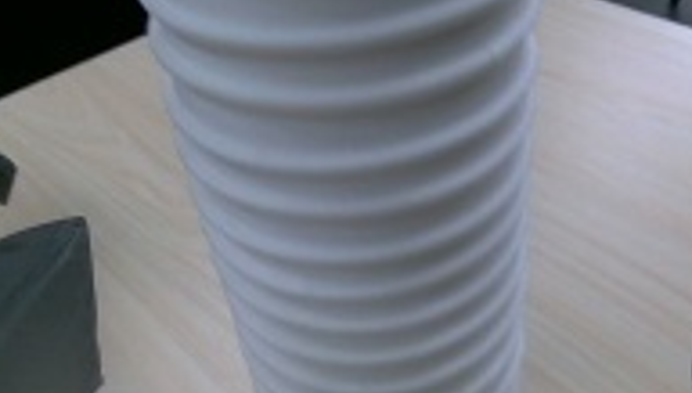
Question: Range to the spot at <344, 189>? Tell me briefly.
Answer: Approximately 16.4 cm.

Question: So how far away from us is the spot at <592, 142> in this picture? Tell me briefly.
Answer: It's about 45.2 cm away.

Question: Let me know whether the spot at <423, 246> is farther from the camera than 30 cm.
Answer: No.

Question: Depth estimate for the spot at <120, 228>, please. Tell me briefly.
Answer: I'd estimate 42.3 cm.

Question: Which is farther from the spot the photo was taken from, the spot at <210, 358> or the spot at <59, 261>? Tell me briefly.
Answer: The farther one is the spot at <210, 358>.

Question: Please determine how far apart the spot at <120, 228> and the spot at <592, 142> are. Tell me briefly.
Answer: Just about 26.9 cm.

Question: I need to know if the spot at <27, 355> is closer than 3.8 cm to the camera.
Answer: No.

